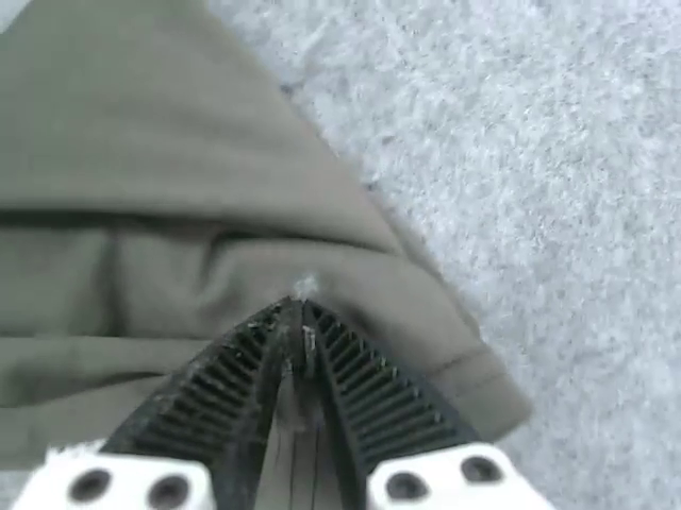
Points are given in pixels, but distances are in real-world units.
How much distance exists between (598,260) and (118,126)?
0.549 feet

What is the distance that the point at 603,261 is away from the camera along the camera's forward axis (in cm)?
17.8

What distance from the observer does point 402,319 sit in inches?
5.67

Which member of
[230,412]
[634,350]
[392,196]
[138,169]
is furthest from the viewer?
[634,350]

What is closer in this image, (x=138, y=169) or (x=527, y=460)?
(x=138, y=169)

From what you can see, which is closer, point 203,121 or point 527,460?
point 203,121

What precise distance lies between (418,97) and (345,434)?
11.0 cm

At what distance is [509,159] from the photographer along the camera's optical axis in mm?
165

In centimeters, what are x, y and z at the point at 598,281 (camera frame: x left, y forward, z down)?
(-9.8, 18.0, 1.2)

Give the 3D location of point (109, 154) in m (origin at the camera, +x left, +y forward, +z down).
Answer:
(0.064, 0.137, -0.027)

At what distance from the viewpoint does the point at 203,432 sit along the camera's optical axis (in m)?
0.086

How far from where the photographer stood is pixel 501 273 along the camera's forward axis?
0.569 ft

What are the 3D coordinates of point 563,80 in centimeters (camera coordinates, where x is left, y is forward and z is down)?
(-7.6, 16.1, -5.6)

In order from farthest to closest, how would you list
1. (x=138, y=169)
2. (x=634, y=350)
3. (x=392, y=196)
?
(x=634, y=350) → (x=392, y=196) → (x=138, y=169)

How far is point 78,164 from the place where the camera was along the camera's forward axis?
0.136m

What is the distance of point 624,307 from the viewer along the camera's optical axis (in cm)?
18.4

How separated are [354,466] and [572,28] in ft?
0.501

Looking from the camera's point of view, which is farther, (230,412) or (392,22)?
(392,22)

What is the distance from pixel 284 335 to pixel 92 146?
0.251ft

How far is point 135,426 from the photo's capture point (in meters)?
0.084

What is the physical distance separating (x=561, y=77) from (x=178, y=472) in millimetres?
161

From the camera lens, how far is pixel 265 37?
0.146 m

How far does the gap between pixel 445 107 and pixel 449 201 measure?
0.101ft
